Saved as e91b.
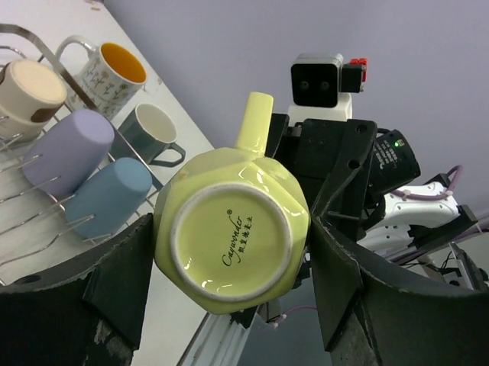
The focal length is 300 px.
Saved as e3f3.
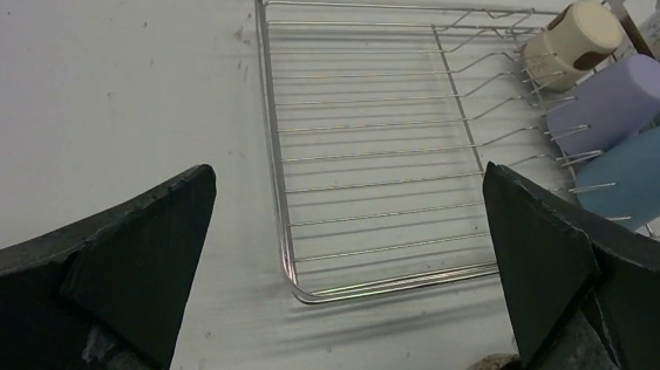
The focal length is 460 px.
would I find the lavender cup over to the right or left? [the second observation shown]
Right.

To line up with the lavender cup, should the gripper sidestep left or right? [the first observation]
Left.

